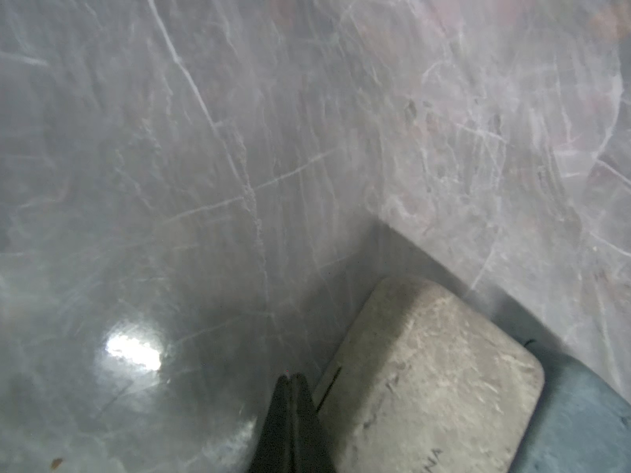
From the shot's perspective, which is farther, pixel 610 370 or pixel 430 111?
pixel 610 370

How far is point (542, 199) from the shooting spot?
0.505 feet

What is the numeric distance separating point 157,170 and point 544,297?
0.201 metres

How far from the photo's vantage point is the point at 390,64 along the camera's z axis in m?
0.127

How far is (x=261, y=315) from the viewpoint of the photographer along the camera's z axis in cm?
10.8

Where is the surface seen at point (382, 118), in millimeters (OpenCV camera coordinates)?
(30, -51, 125)

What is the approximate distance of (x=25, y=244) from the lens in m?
0.084

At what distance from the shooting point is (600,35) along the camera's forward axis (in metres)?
0.168

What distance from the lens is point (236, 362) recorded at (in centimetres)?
10.5

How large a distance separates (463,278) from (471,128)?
0.232 feet

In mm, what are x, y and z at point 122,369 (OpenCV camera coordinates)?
(-72, 46, 93)

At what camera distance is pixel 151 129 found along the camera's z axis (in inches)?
3.78

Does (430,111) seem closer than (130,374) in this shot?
No

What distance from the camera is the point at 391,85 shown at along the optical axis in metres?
0.127

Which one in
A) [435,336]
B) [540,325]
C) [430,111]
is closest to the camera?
[435,336]

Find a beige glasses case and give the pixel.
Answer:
(434, 377)

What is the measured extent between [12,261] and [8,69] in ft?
0.202

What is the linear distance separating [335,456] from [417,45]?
0.157 meters
